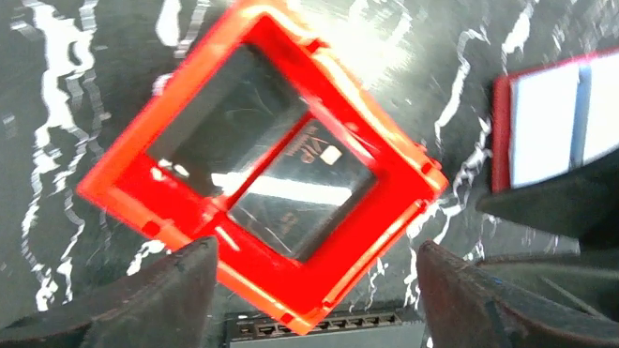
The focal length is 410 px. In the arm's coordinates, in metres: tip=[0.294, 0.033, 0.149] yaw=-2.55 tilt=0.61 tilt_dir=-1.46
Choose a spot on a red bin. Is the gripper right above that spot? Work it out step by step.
Red bin: pixel (119, 179)
Where the gripper would land: (256, 158)
Offset right in the picture ≈ -0.073 m
Offset up in the picture ≈ 0.012 m (measured parallel to the ground, though from here the point appears below the landing spot)
Picture right, in the arm's axes = (cos(yaw), sin(yaw)) = (cos(-2.55), sin(-2.55)) = (-0.830, -0.558)
Picture up, in the arm's axes = (-sin(yaw), cos(yaw)) = (0.558, -0.830)
Move = offset right × picture right + offset up × picture up = -0.073 × (-0.830, -0.558) + 0.012 × (0.558, -0.830) = (0.067, 0.031) m
New position = tip + move = (0.294, 0.033) + (0.067, 0.031) = (0.361, 0.064) m
Length of the move = √(0.067² + 0.031²) = 0.074 m
Lined up (within 0.02 m)? 0.074 ≥ 0.02, so no
